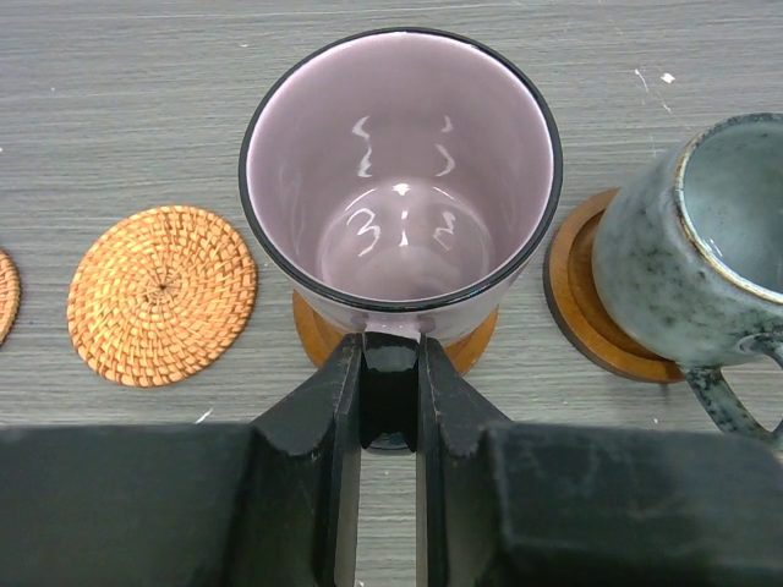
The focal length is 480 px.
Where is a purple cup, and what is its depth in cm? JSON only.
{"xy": [400, 158], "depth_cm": 17.8}
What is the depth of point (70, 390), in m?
0.255
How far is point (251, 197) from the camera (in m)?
0.129
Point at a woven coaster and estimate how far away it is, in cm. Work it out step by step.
Pixel: (162, 296)
Endpoints: (90, 366), (230, 226)
Apparent size = sqrt((230 - 90)^2 + (366 - 226)^2) = 198 px
Physical size: about 10.6 cm
Distance from the camera = focal length * physical size / apparent size = 480 * 10.6 / 198 = 25.7 cm
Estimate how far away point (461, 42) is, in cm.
13.5
